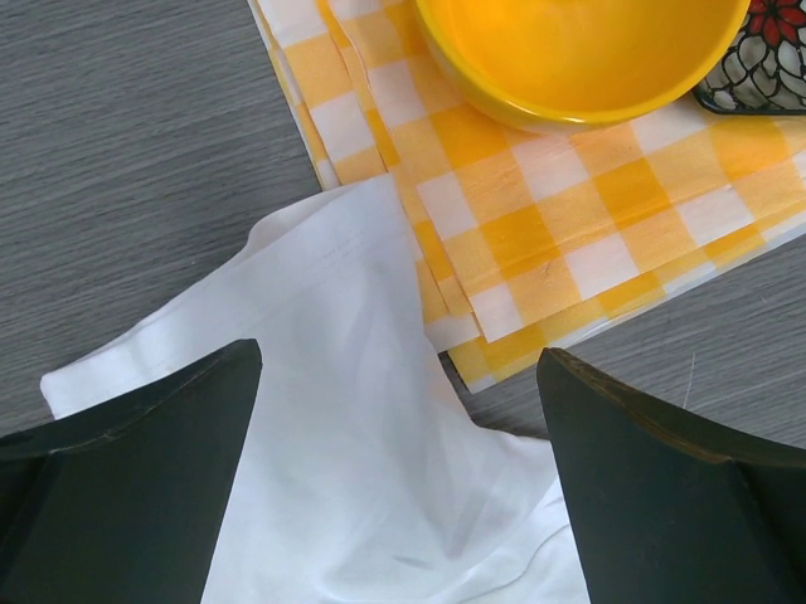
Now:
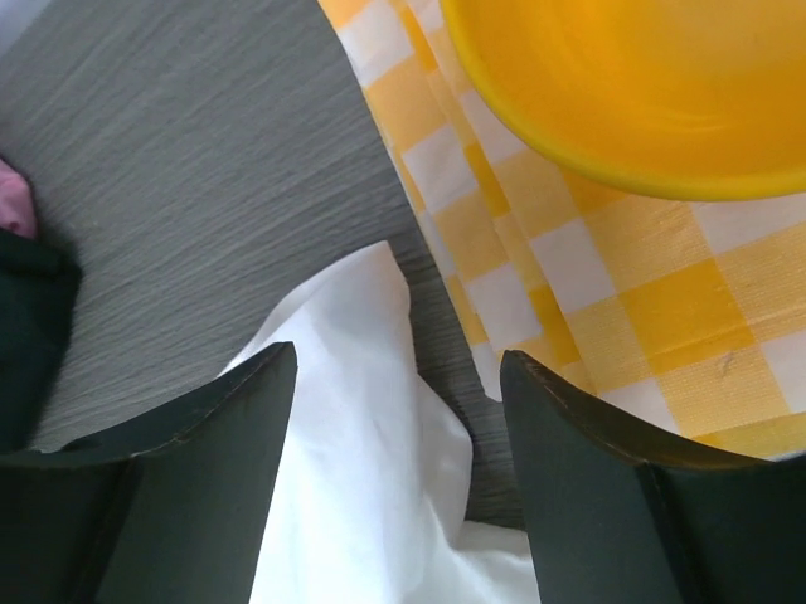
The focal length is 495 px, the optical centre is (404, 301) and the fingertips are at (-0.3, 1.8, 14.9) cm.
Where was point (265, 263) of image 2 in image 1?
[134, 200]
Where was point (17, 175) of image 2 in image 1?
out of view
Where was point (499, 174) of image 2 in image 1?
[392, 135]
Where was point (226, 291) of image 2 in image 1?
[71, 229]
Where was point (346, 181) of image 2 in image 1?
[243, 130]
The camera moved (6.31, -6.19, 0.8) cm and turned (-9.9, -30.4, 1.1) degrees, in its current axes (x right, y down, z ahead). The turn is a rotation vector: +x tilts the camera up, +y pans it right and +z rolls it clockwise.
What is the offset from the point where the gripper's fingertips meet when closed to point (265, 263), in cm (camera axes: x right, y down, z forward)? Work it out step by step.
In image 1: (134, 200)
Lens distortion: small
Corrected for the turn = (134, 200) rotated by (9.9, 30.4, -1.1) degrees = (412, 127)
Shift in x = 412 - 265 = 147 px
Pixels from centre = 412 - 404 = 8 px
Depth = (focal length · move right - pixels from centre · move ahead) / shift = (495 · 6.31 - 8 · 0.8) / 147 = (3123.45 - 6.4) / 147 = 3117.05 / 147 = 21.2 cm
Right of the camera = (x - centre x) · depth / focal length = (265 - 404) · 21.2 / 495 = -6.0 cm
Down from the camera = (y - centre y) · depth / focal length = (263 - 301) · 21.2 / 495 = -1.6 cm
From the fingertips = (right, down, depth) - fingertips = (-6.0, -1.6, 21.2) - (-0.3, 1.8, 14.9) = (-5.7, -3.4, 6.3) cm
Would the fingertips close on that exact spot? no
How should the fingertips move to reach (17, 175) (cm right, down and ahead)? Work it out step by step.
In image 1: out of view, so can't triangulate
Estimated depth ≈ 27.9 cm
Right of the camera ≈ -22.2 cm
Down from the camera ≈ -7.2 cm
From the fingertips = (right, down, depth) - fingertips = (-22.2, -7.2, 27.9) - (-0.3, 1.8, 14.9) = (-21.9, -9.0, 13.0) cm
Would the fingertips close on that exact spot? no
